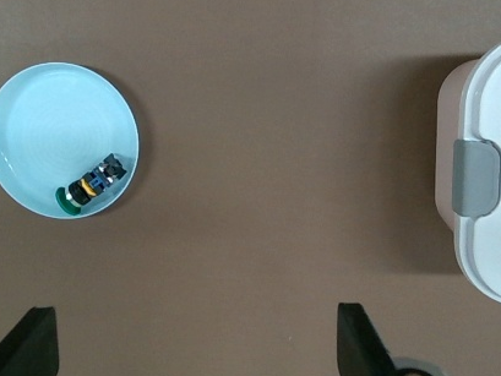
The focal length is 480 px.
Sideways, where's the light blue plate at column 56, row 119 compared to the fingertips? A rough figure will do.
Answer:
left: 19 cm
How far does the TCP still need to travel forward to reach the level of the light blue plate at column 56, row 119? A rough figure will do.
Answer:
approx. 40 cm
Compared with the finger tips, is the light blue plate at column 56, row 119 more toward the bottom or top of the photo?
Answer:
top
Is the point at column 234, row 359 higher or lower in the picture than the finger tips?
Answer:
lower
